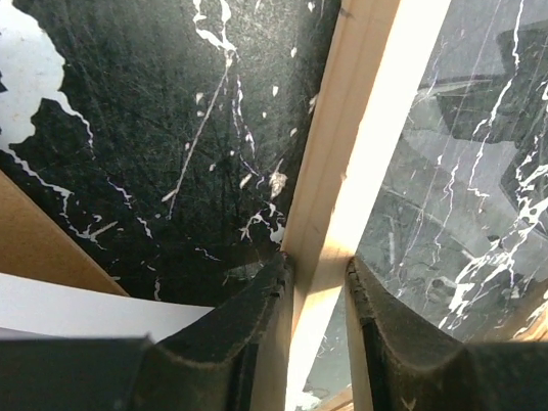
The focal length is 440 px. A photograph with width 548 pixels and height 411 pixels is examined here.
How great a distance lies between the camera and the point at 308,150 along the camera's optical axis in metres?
0.13

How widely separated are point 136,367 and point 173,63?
78 millimetres

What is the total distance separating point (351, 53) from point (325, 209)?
0.04 meters

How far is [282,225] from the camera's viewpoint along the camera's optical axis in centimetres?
14.8

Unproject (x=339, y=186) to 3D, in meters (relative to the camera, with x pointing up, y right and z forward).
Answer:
(0.005, 0.019, 0.123)

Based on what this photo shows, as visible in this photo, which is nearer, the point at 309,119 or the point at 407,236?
the point at 309,119

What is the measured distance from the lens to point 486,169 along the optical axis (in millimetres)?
183

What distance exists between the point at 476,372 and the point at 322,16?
0.10 m

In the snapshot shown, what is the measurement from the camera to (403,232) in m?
0.18

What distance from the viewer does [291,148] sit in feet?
0.42

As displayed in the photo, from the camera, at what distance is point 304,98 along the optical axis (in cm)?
11.9

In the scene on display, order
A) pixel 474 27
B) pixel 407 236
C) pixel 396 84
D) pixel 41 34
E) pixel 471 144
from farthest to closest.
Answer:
pixel 407 236 → pixel 471 144 → pixel 474 27 → pixel 396 84 → pixel 41 34

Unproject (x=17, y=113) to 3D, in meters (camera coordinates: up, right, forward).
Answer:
(0.018, -0.050, 0.092)

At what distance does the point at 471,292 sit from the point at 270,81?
0.22m

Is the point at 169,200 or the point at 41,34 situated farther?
the point at 169,200

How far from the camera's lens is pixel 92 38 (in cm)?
8.9

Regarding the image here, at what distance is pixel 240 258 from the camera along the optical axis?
149 mm

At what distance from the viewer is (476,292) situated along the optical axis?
0.27m

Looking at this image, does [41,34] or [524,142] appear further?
[524,142]

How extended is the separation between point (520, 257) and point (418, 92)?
193 mm

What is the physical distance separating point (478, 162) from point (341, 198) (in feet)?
0.28

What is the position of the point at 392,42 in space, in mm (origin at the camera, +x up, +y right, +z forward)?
(38, 28, 100)

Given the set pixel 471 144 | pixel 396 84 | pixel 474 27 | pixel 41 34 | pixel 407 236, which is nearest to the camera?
pixel 41 34
